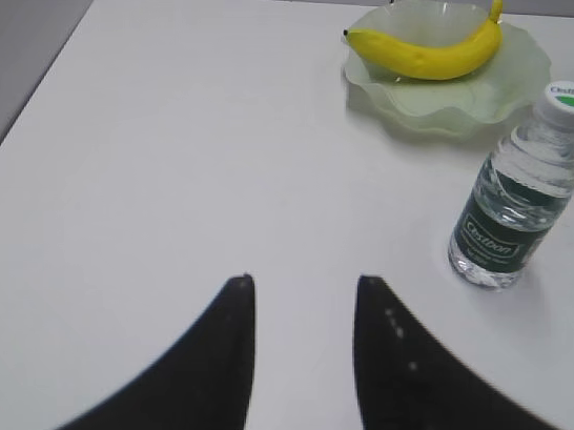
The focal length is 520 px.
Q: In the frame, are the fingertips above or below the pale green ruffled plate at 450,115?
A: below
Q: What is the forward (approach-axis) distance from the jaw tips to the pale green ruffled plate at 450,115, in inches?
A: 14.6 inches
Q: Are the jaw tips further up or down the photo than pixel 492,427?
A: up
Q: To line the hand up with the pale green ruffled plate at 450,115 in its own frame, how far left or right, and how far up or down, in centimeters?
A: 14.2 centimeters to the right; 4.6 centimeters down
